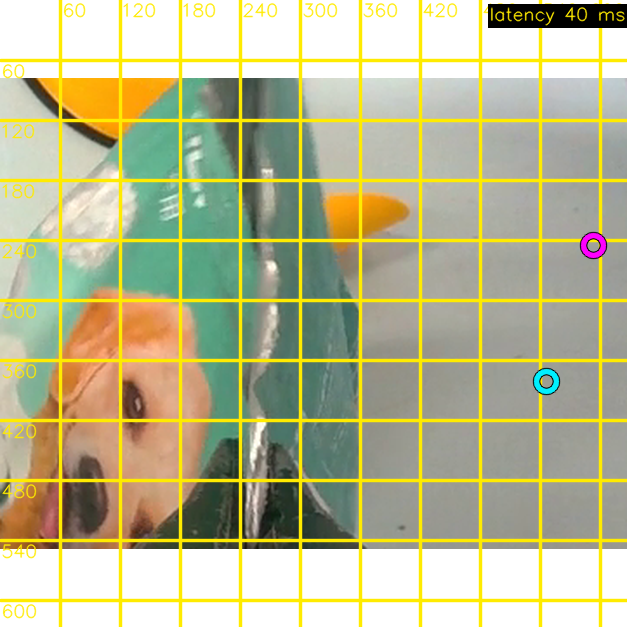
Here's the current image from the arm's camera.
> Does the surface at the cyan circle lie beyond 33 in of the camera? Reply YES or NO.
NO.
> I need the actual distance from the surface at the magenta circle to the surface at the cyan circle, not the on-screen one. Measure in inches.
6.0 in.
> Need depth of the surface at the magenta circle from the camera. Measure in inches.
27.5 in.
